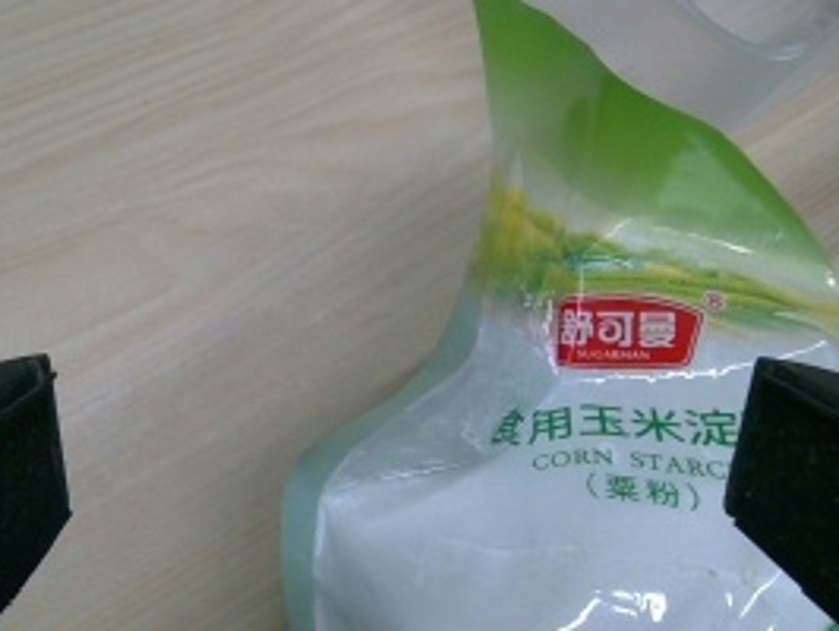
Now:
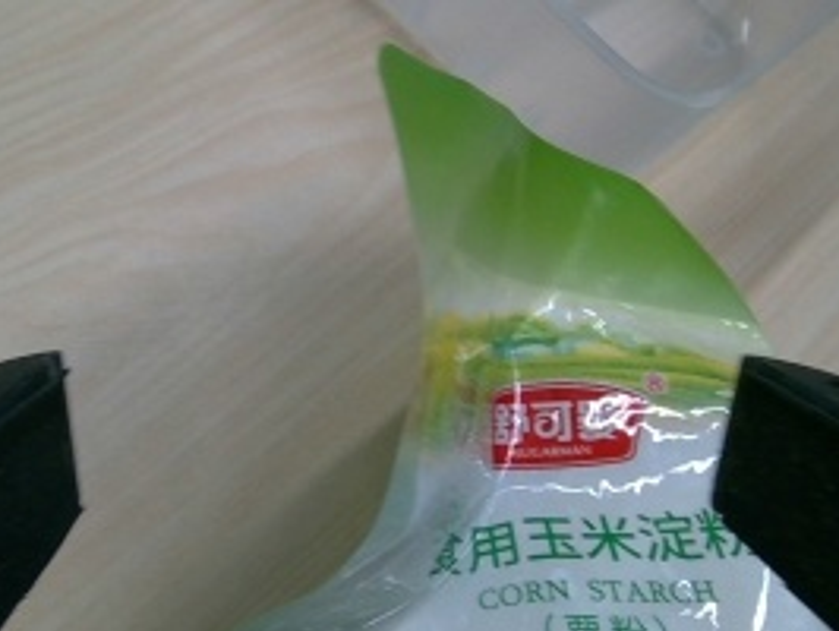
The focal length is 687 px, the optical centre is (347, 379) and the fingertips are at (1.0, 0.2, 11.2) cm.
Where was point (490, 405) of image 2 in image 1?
[558, 310]
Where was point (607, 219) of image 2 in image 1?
[680, 157]
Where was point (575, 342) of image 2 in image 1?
[643, 262]
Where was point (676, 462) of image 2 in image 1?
[729, 365]
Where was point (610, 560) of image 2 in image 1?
[654, 440]
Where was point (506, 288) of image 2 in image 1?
[579, 210]
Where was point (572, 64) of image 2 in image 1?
[665, 27]
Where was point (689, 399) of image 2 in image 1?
[746, 316]
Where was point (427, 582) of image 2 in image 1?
[488, 448]
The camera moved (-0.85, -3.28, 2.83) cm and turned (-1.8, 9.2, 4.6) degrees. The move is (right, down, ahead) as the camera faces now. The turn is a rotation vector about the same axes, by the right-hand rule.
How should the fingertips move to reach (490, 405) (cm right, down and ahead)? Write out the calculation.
In image 1: (558, 310)
Lens distortion: small
With the camera's turn undone = (558, 310) rotated by (1.8, -9.2, -4.6) degrees = (436, 279)
Parallax in y = 279 - 405 = -126 px
Pixels from centre = 279 - 379 = -100 px
Depth = (focal length * move down - pixels from centre * move ahead) / parallax = (687 * (-3.28) - (-100) * 2.83) / (-126) = (-2253.36 - (-283)) / (-126) = -1970.36 / (-126) = 15.6 cm
Right of the camera = (x - centre x) * depth / focal length = (490 - 347) * 15.6 / 687 = 3.2 cm
Down from the camera = (y - centre y) * depth / focal length = (405 - 379) * 15.6 / 687 = 0.6 cm
Offset = (right, down, depth) - fingertips = (3.2, 0.6, 15.6) - (1.0, 0.2, 11.2) = (2.2, 0.4, 4.4) cm
If I closed now, would that point be between the fingertips? no
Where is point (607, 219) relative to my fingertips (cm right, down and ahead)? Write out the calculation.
In image 1: (680, 157)
Lens distortion: small
With the camera's turn undone = (680, 157) rotated by (1.8, -9.2, -4.6) degrees = (537, 126)
Parallax in y = 126 - 219 = -93 px
Pixels from centre = 126 - 379 = -253 px
Depth = (focal length * move down - pixels from centre * move ahead) / parallax = (687 * (-3.28) - (-253) * 2.83) / (-93) = (-2253.36 - (-715.99)) / (-93) = -1537.37 / (-93) = 16.5 cm
Right of the camera = (x - centre x) * depth / focal length = (607 - 347) * 16.5 / 687 = 6.2 cm
Down from the camera = (y - centre y) * depth / focal length = (219 - 379) * 16.5 / 687 = -3.8 cm
Offset = (right, down, depth) - fingertips = (6.2, -3.8, 16.5) - (1.0, 0.2, 11.2) = (5.2, -4.0, 5.3) cm
If I closed now, would that point be between the fingertips? no
